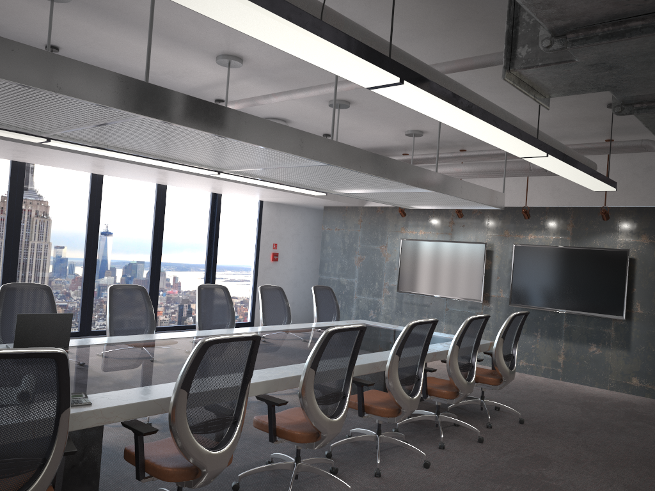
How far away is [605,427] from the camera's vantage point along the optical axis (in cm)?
593

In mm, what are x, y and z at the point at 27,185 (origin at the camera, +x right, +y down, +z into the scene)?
(-4237, -846, 8019)

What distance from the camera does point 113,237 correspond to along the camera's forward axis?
29.6 ft

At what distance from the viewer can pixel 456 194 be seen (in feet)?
19.6

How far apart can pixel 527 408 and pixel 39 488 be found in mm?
5519

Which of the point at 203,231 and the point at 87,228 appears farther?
the point at 203,231

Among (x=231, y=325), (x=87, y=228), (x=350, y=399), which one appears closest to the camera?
(x=350, y=399)

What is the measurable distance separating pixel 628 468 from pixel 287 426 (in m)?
3.03

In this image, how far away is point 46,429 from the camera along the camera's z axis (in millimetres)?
2362

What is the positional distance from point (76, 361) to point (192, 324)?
256 inches

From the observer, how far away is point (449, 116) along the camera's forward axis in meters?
3.31

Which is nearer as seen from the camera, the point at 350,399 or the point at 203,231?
the point at 350,399

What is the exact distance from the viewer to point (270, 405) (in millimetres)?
3628

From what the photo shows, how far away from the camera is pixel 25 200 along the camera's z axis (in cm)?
801

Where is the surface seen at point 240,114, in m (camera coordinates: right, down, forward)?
(-0.57, -0.86, 3.71)

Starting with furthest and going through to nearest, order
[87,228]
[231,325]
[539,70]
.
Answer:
1. [87,228]
2. [231,325]
3. [539,70]

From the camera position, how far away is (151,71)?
587cm

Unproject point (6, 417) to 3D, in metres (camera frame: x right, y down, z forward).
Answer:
(-1.28, 0.69, 2.27)

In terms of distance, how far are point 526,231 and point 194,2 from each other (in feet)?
24.9

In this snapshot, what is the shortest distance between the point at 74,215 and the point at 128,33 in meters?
4.47

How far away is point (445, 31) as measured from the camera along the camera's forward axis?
432 centimetres

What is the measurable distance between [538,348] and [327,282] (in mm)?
4256

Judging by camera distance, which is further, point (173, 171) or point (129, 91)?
point (173, 171)
